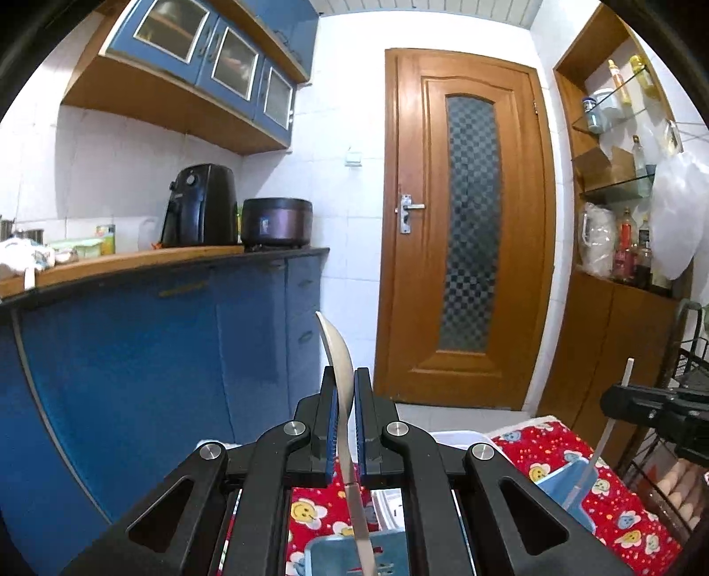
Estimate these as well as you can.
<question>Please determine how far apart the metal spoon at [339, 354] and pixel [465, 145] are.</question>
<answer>1.336 m</answer>
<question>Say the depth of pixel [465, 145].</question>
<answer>1.057 m</answer>
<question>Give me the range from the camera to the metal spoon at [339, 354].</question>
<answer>0.118 m</answer>
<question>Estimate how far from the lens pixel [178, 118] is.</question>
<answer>0.710 m</answer>
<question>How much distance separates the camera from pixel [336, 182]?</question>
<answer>1.245 m</answer>
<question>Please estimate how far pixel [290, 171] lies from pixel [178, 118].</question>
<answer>0.665 m</answer>
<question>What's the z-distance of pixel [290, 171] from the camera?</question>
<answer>1.279 m</answer>
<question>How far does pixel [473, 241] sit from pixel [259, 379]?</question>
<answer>1.066 m</answer>
